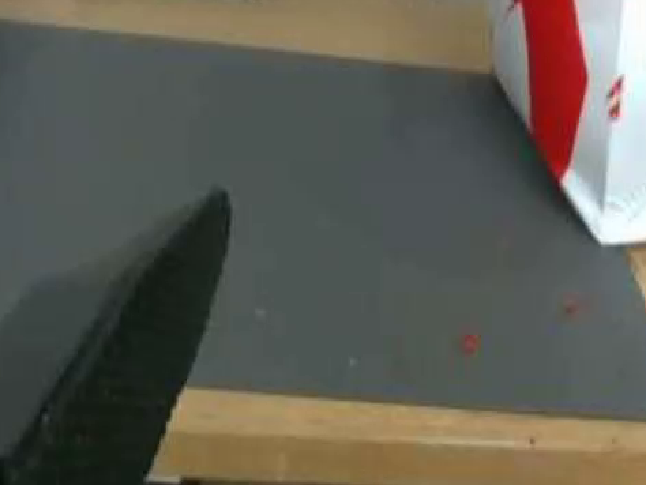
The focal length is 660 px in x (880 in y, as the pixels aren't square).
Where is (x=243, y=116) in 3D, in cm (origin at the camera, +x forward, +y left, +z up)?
(55.6, 6.2, 7.7)

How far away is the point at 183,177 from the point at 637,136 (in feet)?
0.98

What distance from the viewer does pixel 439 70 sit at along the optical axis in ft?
2.17

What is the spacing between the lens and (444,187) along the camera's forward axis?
47.0 centimetres

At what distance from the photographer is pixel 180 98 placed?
58.1cm

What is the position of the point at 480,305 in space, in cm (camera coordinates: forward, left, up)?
(36.5, -8.8, -2.7)

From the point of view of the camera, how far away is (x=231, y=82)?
61.4cm

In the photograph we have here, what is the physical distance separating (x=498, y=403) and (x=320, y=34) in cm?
49.3

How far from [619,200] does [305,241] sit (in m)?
0.20

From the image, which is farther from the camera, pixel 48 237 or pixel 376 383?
pixel 48 237

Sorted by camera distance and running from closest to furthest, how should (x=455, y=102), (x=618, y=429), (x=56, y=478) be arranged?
(x=56, y=478)
(x=618, y=429)
(x=455, y=102)

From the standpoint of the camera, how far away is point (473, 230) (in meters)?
0.43

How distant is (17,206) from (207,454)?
20.7 centimetres

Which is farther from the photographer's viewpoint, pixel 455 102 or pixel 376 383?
pixel 455 102

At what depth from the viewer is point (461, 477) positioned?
29.6cm

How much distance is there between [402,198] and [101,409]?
38.3 cm

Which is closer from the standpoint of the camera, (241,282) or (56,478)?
(56,478)

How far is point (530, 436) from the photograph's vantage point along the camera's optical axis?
0.29 m

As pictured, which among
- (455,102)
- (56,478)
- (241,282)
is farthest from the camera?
(455,102)

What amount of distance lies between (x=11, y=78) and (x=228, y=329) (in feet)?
1.13

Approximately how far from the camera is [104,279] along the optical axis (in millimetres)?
96

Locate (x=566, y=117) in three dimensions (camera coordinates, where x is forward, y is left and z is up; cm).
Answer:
(42.0, -16.1, 6.3)

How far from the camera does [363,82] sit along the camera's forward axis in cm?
63.0
